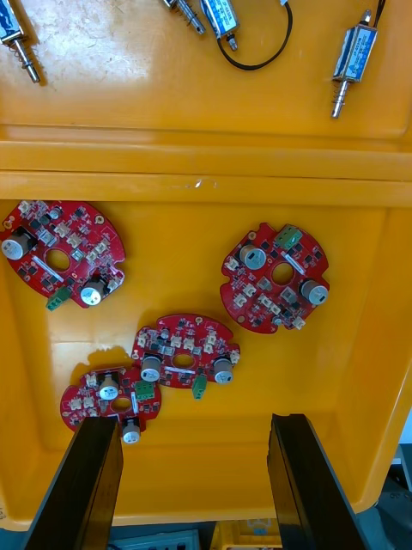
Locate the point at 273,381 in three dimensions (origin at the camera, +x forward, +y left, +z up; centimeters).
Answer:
(32.6, -7.3, -11.2)

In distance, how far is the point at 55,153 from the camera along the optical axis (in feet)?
0.563

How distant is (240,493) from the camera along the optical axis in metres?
0.317

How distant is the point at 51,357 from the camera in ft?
0.981

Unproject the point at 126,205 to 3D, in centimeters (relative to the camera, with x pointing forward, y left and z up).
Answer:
(24.8, 5.2, 4.5)

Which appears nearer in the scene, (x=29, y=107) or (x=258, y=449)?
(x=29, y=107)

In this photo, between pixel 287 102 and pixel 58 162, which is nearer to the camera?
pixel 58 162

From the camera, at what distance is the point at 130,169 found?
178 mm

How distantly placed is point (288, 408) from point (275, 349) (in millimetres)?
79

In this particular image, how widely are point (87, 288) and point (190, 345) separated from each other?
0.097 meters

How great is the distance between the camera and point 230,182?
183 millimetres

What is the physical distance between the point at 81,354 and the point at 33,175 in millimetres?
177

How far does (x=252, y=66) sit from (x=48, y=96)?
13.4 centimetres

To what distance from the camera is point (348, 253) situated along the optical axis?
27.7 centimetres

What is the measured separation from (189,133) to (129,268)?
111 mm

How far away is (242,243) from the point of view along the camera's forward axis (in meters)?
0.259

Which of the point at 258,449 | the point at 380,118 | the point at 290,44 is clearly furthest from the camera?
the point at 258,449

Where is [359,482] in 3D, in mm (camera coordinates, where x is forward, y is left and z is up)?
(306, -148, -198)

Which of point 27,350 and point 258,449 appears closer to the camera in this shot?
point 27,350

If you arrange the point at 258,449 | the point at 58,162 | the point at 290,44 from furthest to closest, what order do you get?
the point at 258,449 → the point at 290,44 → the point at 58,162

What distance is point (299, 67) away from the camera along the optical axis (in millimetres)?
220

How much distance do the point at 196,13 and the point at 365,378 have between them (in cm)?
30.8

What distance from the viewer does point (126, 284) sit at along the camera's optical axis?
10.76 inches
